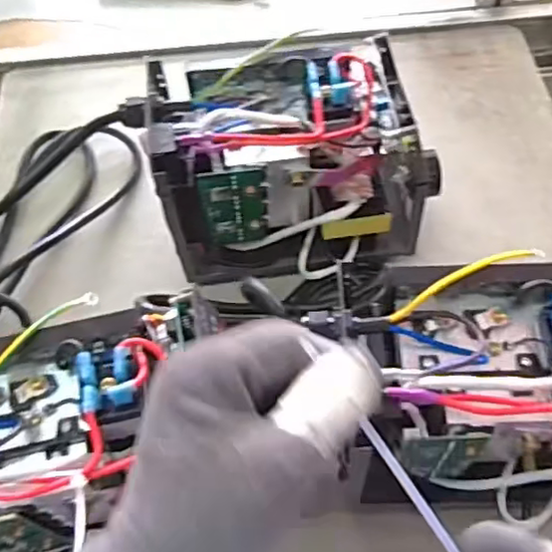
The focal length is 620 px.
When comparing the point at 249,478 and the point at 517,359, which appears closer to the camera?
the point at 249,478

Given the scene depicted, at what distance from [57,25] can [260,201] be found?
444 mm

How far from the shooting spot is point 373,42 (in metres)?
0.480

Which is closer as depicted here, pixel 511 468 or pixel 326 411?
pixel 326 411

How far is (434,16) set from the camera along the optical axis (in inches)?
29.52

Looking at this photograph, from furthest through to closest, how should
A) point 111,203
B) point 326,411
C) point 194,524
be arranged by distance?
point 111,203 → point 326,411 → point 194,524

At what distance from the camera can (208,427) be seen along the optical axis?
21.8 cm

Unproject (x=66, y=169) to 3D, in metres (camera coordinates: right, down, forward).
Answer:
(-0.214, -0.108, 0.634)

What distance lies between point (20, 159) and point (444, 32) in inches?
19.90

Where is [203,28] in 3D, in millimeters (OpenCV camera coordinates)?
(-88, -301, 755)

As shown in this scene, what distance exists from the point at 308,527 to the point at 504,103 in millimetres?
479

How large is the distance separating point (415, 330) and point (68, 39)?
589 millimetres

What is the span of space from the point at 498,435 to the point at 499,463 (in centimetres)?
1.9

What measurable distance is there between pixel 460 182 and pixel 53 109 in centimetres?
43.8

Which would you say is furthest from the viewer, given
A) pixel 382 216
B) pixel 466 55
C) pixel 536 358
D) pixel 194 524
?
pixel 466 55

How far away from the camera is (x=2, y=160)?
650 mm

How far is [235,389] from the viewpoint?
9.10 inches

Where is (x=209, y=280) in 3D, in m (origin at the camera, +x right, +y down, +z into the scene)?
(-0.060, 0.004, 0.565)

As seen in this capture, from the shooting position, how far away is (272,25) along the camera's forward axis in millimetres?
747

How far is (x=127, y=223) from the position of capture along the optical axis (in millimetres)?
606

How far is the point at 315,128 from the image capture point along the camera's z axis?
446 millimetres

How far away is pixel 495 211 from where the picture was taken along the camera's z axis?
1.955 ft

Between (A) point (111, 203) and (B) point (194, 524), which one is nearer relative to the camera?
(B) point (194, 524)
